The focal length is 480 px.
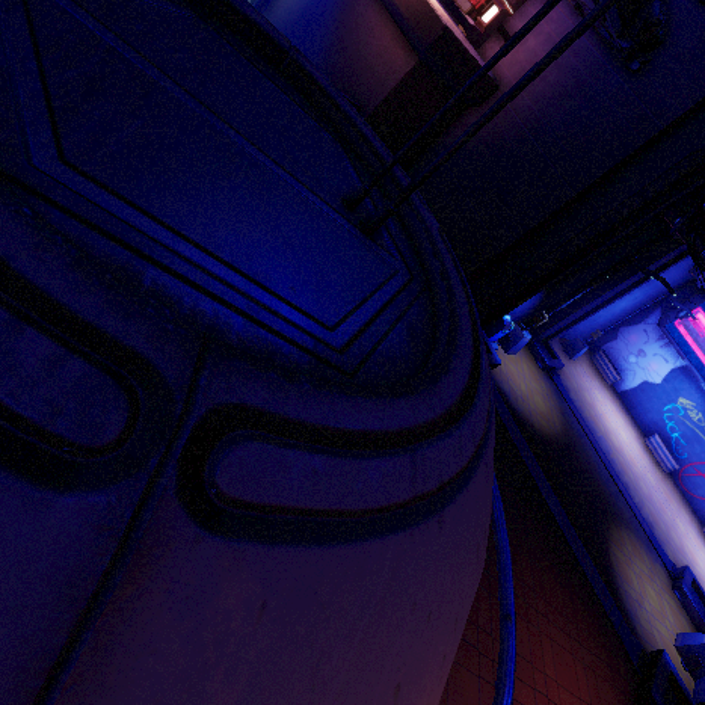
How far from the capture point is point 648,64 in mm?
12104

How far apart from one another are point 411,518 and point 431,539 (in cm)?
18

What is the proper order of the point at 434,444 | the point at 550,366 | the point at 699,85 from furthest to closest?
the point at 550,366, the point at 699,85, the point at 434,444

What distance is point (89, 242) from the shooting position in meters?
1.58

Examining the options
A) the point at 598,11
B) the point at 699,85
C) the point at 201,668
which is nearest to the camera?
the point at 201,668

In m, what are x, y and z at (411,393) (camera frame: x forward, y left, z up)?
(2.19, -0.27, -0.18)

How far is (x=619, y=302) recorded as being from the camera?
26203mm

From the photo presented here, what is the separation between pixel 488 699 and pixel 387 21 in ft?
54.8

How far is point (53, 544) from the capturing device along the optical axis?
112 cm

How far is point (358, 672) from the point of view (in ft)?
5.71

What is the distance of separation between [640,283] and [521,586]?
15.8 meters

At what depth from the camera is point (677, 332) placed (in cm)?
2839

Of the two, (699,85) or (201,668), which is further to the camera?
(699,85)

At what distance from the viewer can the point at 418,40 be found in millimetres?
12654

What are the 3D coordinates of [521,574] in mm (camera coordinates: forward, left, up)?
(11608, -4112, -5364)

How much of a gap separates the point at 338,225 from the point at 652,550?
22.1 m

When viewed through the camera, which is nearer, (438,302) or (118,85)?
(118,85)

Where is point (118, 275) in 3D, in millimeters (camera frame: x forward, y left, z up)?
(1589, 752, 250)

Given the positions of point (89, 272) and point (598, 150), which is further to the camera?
point (598, 150)

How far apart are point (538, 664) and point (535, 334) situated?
1469 centimetres

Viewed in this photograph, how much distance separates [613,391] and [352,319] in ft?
107

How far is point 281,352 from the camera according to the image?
6.37ft

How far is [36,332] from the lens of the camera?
116 centimetres
